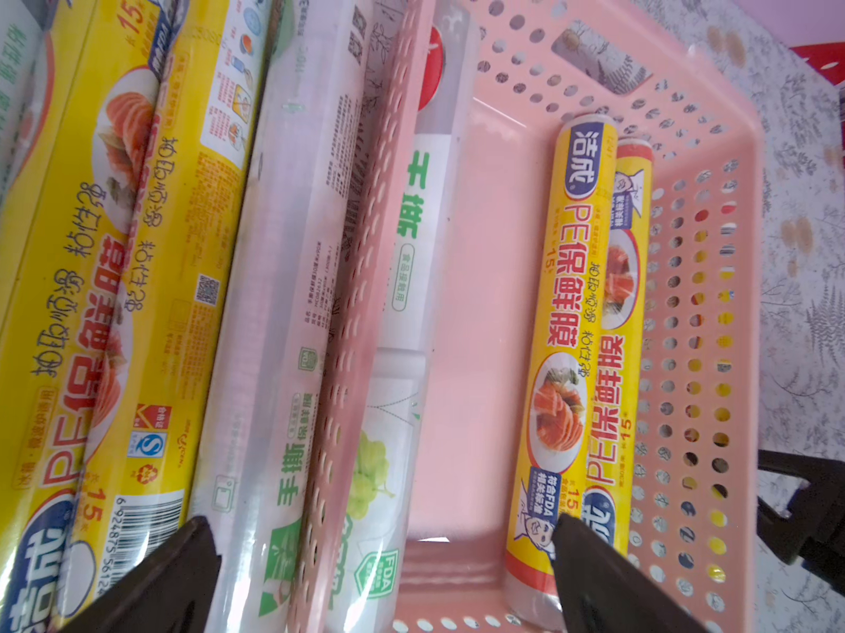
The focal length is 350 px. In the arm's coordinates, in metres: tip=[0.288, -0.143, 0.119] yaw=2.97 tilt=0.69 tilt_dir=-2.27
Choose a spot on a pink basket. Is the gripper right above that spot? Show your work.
Pink basket: at (692, 512)
Where the gripper would land: (360, 496)
Gap right in the image ~ 0.235 m
Gap up in the image ~ -0.048 m
Image right, in the arm's axes = (cos(yaw), sin(yaw)) = (cos(2.97), sin(2.97)) = (-0.985, 0.171)
Image up, in the arm's axes = (-sin(yaw), cos(yaw)) = (-0.171, -0.985)
Move = gap right * image right + gap up * image up = 0.235 * (-0.985, 0.171) + (-0.048) * (-0.171, -0.985) = (-0.223, 0.087) m
Target = tip + move = (0.288, -0.143) + (-0.223, 0.087) = (0.065, -0.056) m
Length of the move = sqrt((-0.223)**2 + 0.087**2) = 0.239 m
Lined up (within 0.02 m)? 0.239 >= 0.02, so no
